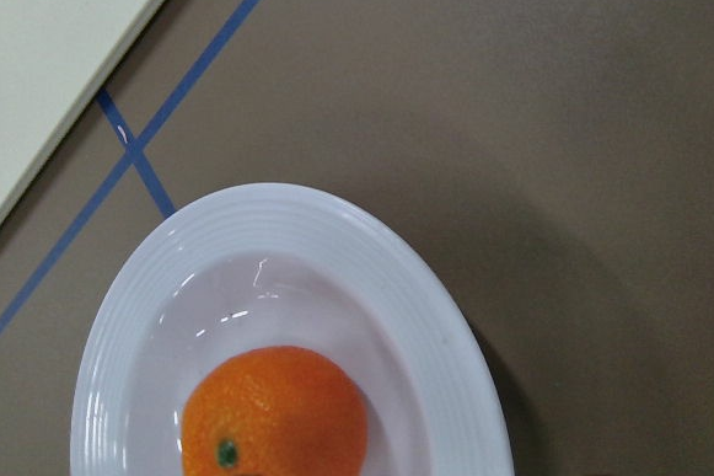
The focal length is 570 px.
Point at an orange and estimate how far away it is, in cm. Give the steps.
Location: (277, 411)
Endpoints: (184, 410), (364, 410)
Apparent span = 364 − 184 = 180 px
True span ≈ 6.9 cm
Distance = focal length × true span ÷ apparent span = 570 × 6.9 ÷ 180 = 21.9 cm
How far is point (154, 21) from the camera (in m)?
0.35
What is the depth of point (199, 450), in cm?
20.7
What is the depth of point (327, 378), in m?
0.22
